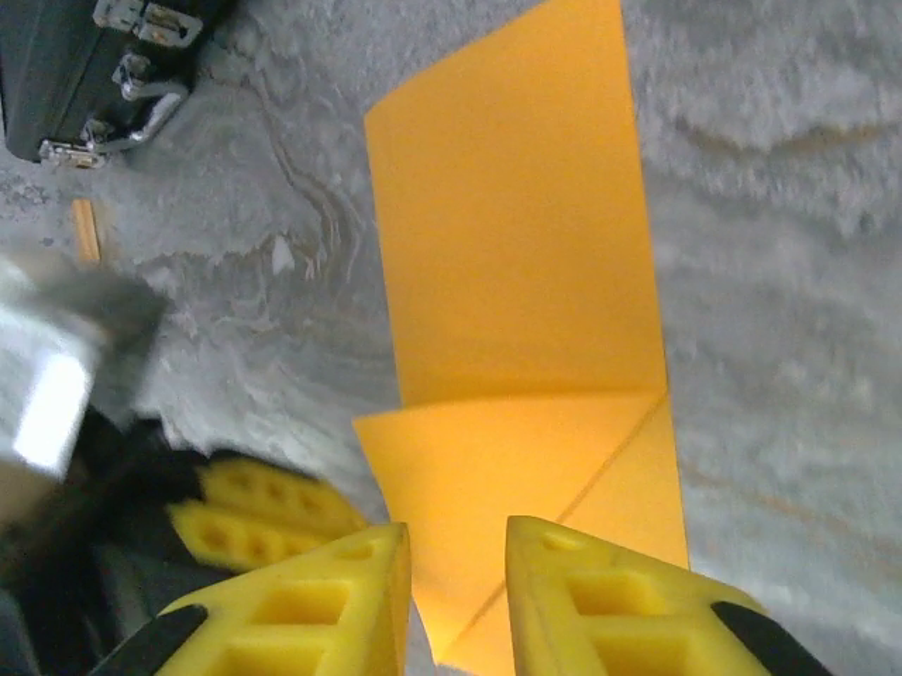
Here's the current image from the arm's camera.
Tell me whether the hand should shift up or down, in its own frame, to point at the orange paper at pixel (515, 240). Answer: up
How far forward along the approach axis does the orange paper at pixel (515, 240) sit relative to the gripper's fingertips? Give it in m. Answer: 0.084 m
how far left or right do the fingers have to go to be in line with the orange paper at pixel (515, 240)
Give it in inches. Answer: 0.7 in to the right
